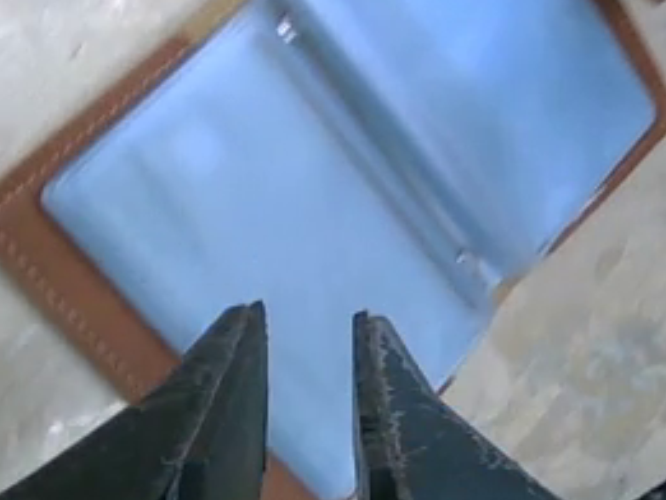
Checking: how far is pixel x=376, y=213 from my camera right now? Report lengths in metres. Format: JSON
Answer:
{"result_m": 0.221}
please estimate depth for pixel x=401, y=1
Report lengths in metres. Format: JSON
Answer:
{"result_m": 0.219}
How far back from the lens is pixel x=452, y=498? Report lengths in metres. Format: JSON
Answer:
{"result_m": 0.082}
